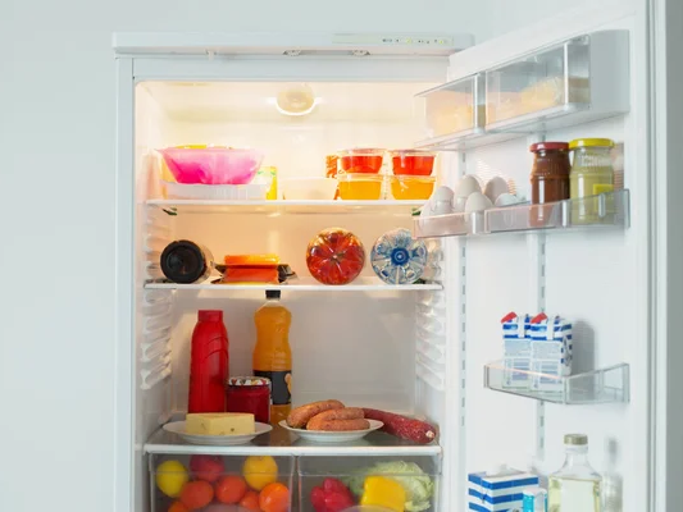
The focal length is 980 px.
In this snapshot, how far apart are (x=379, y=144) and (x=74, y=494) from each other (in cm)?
135

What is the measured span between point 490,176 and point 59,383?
1.37m

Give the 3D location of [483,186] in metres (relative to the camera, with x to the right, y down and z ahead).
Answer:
(0.31, -0.15, 2.14)

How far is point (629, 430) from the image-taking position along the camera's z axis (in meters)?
1.57

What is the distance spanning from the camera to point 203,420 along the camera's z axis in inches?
96.7

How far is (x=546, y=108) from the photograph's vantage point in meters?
1.72

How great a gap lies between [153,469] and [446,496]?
2.41 feet

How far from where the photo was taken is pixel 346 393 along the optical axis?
114 inches

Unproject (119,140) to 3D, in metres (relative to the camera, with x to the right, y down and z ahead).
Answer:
(-0.53, -0.28, 2.35)

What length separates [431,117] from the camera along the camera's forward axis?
2.20 m

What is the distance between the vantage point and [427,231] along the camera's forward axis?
2.14 m

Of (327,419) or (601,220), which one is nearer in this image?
(601,220)

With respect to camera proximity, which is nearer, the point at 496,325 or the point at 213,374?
the point at 496,325

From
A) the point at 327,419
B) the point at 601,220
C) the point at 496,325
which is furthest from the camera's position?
the point at 327,419

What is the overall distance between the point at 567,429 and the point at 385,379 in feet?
3.77

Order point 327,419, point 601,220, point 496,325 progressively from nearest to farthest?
point 601,220
point 496,325
point 327,419

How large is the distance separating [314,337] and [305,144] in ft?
1.90

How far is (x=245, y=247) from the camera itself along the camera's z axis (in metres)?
2.90

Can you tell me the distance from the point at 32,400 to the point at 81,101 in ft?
2.78

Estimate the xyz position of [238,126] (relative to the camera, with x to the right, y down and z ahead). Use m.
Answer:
(-0.31, -0.39, 2.92)

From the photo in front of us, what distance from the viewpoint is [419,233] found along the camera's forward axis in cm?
219

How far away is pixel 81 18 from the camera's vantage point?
2.76 metres

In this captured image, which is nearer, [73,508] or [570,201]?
[570,201]
